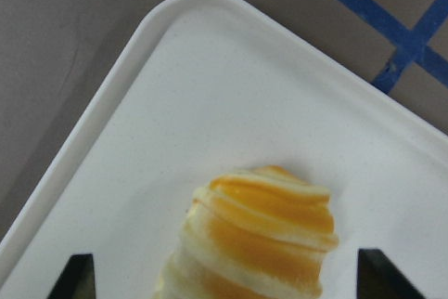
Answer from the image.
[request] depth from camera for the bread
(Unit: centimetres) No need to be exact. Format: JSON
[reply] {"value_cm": 17}
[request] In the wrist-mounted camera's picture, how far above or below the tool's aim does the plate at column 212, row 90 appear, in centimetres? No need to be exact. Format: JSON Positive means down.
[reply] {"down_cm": -6}
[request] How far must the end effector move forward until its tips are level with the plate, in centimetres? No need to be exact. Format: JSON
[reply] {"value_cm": 5}
